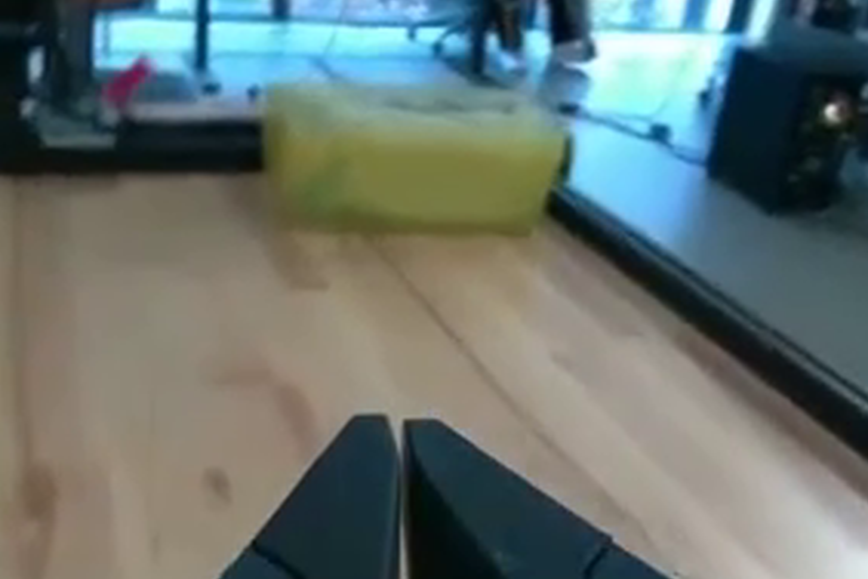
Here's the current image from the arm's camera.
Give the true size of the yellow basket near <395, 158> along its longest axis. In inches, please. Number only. 7.5
